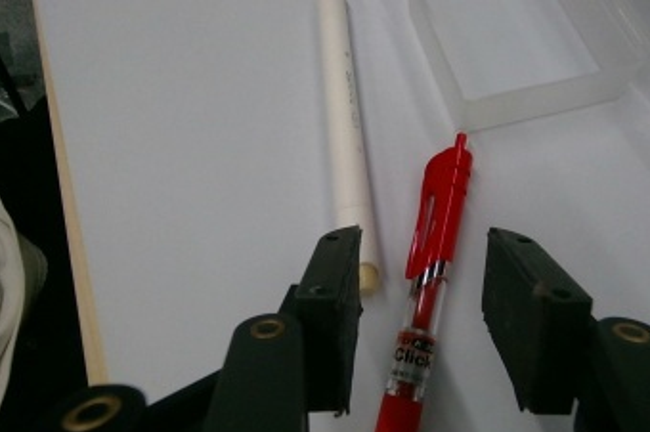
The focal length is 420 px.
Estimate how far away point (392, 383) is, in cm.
12.3
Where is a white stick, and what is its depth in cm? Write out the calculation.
Location: (346, 144)
Edges: (329, 151), (363, 146)
Size in pixels = √((363 - 329)² + (151 - 146)²) = 34 px
Real size ≈ 1.3 cm
Distance from the camera = focal length · real size / size in pixels = 420 · 1.3 / 34 = 16.1 cm
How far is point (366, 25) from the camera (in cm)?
19.0
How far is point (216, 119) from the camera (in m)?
0.173
